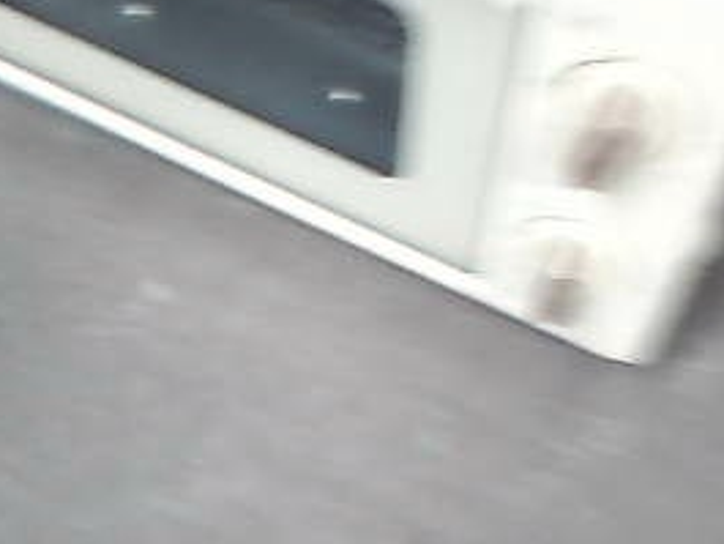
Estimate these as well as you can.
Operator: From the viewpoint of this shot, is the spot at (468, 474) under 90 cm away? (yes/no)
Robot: Yes
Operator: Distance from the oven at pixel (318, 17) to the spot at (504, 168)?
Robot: 0.077 m
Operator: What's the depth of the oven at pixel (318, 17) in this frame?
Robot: 0.405 m
